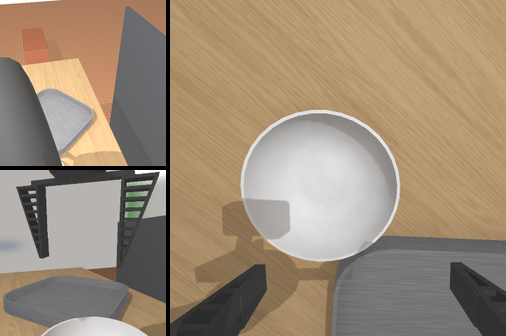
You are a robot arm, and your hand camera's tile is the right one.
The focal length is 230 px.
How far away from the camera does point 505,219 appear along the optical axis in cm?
27.0

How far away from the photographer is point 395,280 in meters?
0.29

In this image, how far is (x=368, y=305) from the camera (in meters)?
0.30

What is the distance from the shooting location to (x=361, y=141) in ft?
0.77

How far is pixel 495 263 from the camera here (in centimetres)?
28.1

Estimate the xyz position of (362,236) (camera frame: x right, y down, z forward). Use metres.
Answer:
(0.028, 0.075, 0.245)

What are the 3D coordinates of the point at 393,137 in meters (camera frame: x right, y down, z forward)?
(0.065, -0.035, 0.253)

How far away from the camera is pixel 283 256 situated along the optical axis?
11.53 inches

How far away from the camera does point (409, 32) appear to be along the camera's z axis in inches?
9.00

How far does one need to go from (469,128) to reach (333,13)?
191 mm

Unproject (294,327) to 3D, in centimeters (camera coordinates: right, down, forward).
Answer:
(-5.8, 22.1, 31.7)

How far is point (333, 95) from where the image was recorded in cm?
24.6

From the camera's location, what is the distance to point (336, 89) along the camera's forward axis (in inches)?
9.63
